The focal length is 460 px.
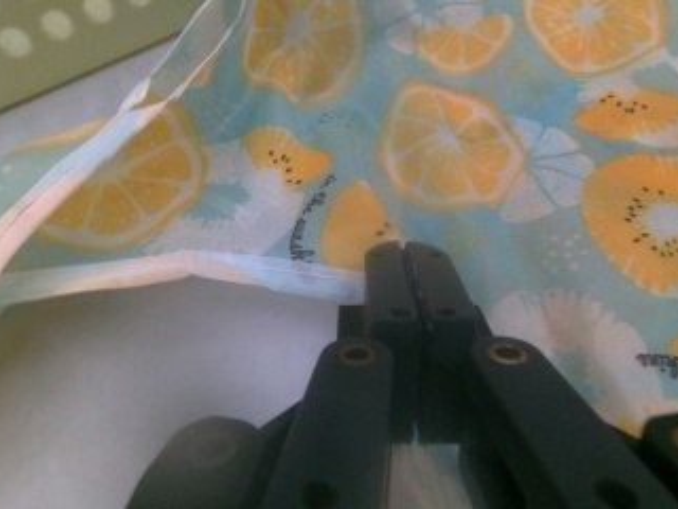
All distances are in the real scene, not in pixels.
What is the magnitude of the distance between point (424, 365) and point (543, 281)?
0.122 feet

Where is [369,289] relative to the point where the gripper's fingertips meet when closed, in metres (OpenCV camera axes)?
(-0.009, 0.000, -0.029)

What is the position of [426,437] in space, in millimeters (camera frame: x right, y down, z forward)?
(15, 31, 78)

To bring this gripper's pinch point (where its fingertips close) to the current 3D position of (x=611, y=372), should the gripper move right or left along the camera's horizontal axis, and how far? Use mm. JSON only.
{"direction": "right", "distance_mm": 38}

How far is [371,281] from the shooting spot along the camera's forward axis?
8.6 centimetres

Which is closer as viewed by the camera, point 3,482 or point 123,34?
point 3,482

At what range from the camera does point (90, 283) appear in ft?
0.35

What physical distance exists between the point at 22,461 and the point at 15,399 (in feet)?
0.05

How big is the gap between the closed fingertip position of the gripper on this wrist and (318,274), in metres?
0.02

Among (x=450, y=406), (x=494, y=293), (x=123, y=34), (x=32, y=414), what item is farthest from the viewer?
(x=123, y=34)

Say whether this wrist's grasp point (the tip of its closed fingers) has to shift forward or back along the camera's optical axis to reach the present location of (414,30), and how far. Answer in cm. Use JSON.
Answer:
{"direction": "forward", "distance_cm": 4.9}

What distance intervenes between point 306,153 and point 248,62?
41 millimetres

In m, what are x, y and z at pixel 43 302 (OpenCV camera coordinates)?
(-0.084, 0.014, 0.135)

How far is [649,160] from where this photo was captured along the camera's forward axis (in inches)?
4.41

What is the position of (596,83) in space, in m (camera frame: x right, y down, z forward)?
(0.078, -0.052, 0.135)

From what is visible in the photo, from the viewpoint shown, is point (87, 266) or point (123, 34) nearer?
point (87, 266)

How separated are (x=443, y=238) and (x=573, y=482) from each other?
2.65 inches

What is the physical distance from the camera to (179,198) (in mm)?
124

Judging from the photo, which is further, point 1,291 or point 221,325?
point 221,325

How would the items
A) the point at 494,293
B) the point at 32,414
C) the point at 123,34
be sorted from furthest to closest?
the point at 123,34
the point at 32,414
the point at 494,293

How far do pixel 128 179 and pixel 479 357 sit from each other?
0.10 m

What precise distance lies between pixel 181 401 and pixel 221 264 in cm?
4.1

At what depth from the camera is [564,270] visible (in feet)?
0.31

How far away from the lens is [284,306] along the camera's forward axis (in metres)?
0.12

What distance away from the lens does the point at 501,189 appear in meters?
0.11

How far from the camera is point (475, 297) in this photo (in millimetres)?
97

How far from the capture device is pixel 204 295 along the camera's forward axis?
124 mm
